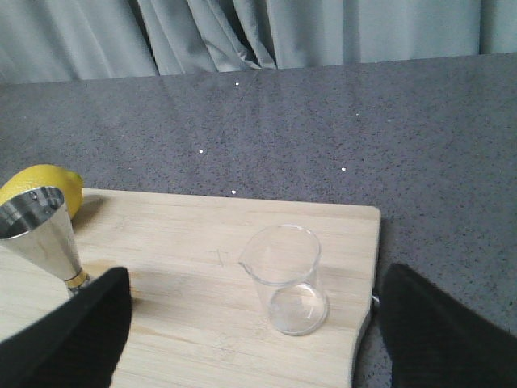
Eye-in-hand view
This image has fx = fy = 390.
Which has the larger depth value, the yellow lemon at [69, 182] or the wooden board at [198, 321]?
the yellow lemon
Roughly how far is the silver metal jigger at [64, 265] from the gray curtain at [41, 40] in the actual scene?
0.635 meters
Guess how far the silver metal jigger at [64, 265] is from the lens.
0.272 meters
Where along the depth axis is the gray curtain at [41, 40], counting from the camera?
0.744 meters
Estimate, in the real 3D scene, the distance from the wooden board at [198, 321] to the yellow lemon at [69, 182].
0.205 meters
